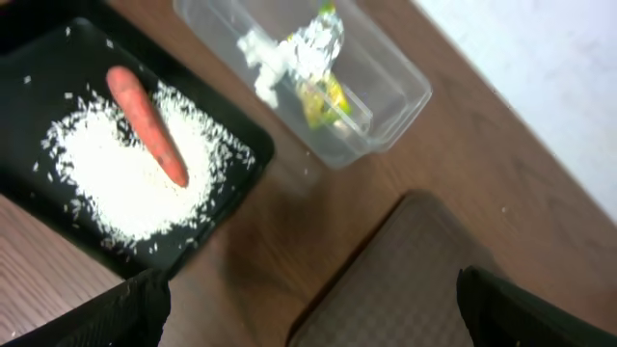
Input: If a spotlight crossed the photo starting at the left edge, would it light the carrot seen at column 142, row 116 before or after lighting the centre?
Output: before
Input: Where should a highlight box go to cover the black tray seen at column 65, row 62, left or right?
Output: left
